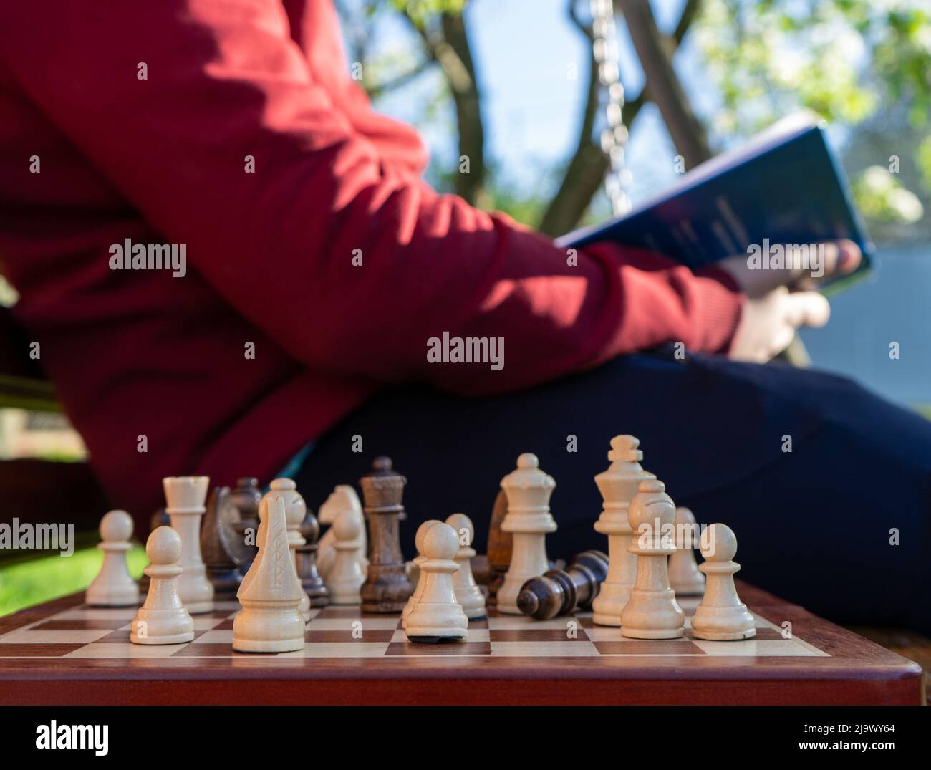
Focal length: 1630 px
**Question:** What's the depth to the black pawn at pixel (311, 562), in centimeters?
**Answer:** 84.3 centimeters

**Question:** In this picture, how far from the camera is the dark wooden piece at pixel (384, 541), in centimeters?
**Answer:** 82.2 centimeters

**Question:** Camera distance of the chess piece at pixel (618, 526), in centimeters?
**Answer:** 78.0 centimeters

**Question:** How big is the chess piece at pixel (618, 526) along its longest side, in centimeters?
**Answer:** 9.1 centimeters

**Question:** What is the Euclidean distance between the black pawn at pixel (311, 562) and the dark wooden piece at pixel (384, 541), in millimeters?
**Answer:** 46 millimeters

